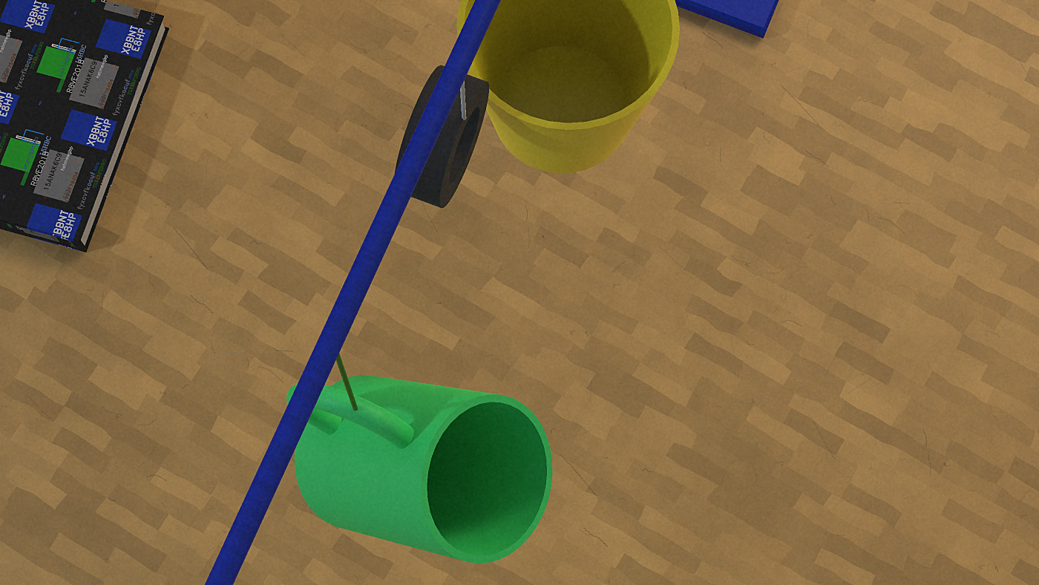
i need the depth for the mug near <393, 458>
Approx. 27.6 inches

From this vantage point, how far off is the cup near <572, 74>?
Approx. 31.7 inches

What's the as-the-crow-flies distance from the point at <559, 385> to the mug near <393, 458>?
Approx. 14.4 inches

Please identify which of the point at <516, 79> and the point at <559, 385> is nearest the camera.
The point at <516, 79>

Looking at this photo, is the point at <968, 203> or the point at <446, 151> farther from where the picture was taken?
The point at <968, 203>

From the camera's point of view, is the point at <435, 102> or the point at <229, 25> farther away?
The point at <229, 25>

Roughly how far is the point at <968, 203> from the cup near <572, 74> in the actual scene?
Approx. 15.2 inches

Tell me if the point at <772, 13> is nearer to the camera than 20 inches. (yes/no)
No

